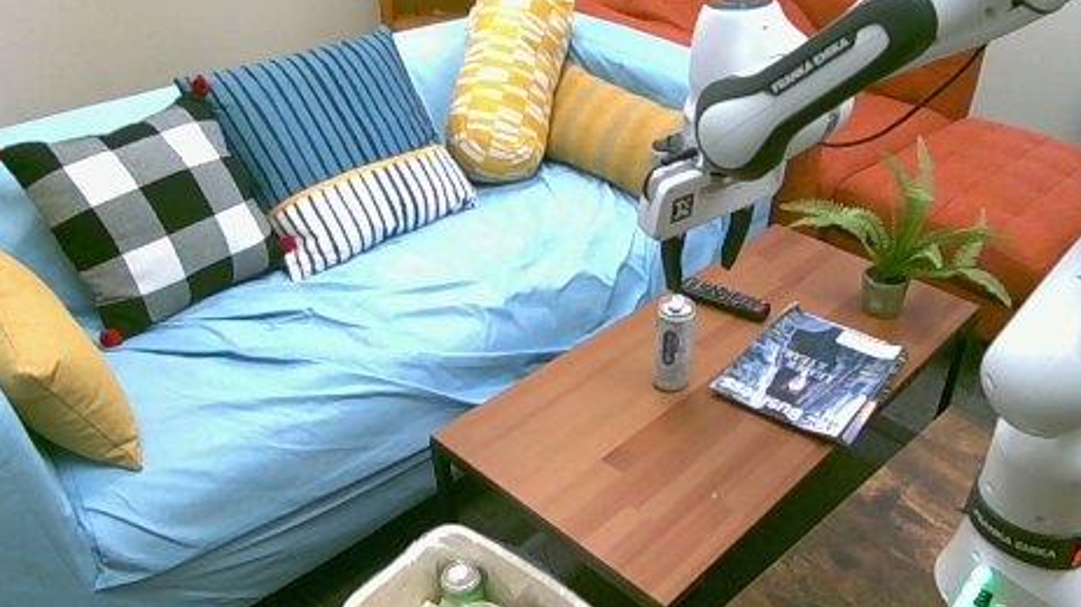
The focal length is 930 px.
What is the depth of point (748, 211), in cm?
111.7
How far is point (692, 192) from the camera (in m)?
1.025
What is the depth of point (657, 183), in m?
0.998
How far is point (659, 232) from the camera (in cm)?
102.3
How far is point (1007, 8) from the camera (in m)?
0.711
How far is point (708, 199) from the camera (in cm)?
104.5
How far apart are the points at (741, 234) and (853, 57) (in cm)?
39.2
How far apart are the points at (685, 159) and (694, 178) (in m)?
0.023
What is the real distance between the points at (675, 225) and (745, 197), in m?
0.107
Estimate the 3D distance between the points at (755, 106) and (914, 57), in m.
0.143
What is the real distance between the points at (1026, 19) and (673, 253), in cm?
46.0
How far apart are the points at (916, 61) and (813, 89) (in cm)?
8.5
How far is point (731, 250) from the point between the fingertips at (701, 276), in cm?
4.9
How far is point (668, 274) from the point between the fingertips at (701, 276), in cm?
5.6
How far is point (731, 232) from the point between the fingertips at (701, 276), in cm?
6.6
